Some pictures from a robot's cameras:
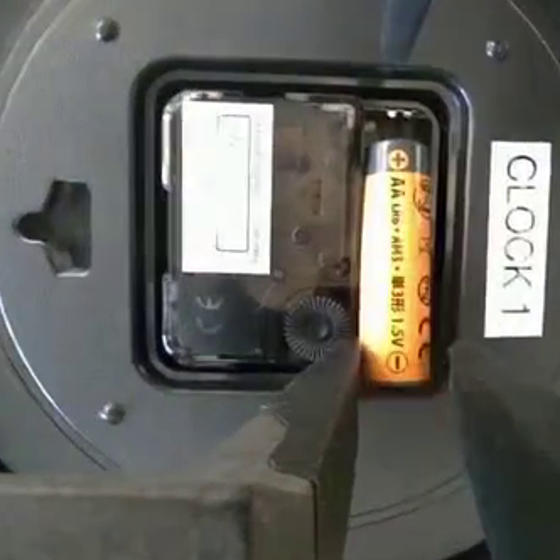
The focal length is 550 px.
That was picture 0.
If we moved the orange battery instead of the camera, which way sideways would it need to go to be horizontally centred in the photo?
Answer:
Left
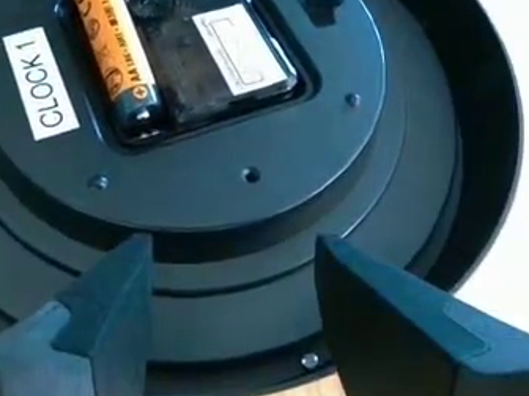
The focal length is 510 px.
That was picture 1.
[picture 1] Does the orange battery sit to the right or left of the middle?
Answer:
Left
